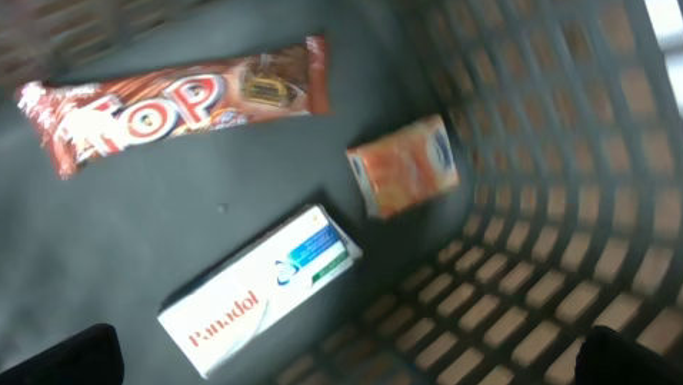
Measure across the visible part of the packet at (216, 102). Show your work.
Actual span ≈ 17.5 cm
Opposite edges: (38, 131), (324, 85)
Span in the image = √((324 - 38)² + (131 - 85)²) = 290 px
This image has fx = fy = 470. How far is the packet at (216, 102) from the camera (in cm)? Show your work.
Distance = focal length · actual span / span in the image = 470 · 17.5 / 290 = 28.4 cm
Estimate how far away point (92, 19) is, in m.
0.218
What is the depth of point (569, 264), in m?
0.280
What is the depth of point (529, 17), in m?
0.258
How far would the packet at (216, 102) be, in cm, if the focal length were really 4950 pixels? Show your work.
Distance = focal length · actual span / span in the image = 4950 · 17.5 / 290 = 298.7 cm
